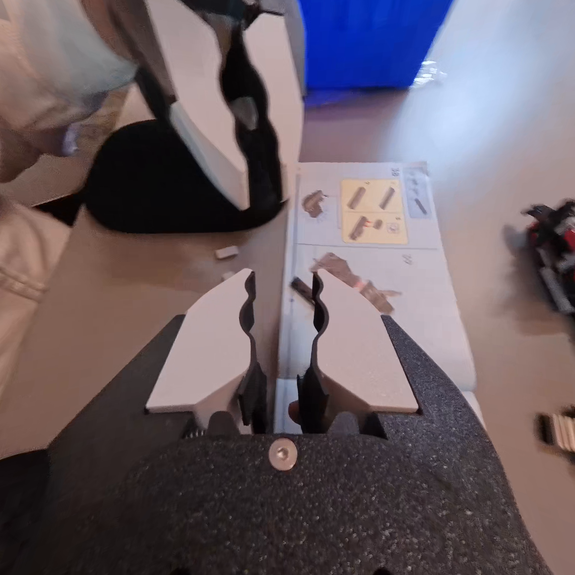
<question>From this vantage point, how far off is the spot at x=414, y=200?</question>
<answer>0.213 metres</answer>
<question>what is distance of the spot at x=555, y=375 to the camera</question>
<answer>0.156 metres</answer>
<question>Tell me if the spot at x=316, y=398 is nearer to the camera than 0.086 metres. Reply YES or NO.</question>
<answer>NO</answer>
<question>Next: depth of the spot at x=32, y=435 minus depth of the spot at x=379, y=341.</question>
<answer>0.074 metres</answer>
